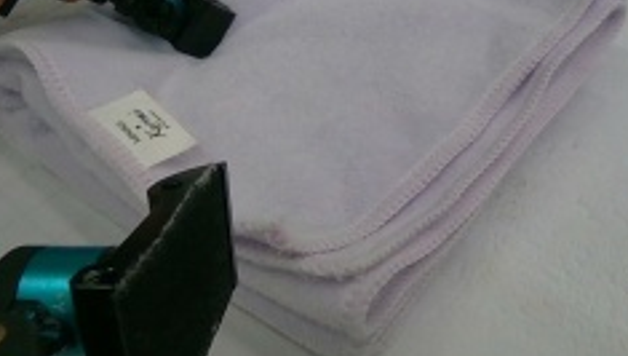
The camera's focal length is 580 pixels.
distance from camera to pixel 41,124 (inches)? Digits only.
8.7
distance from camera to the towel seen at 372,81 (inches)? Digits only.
8.5
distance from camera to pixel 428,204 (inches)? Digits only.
6.6
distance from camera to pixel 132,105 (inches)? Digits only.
8.1
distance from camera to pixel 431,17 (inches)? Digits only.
9.0
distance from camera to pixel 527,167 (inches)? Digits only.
8.0
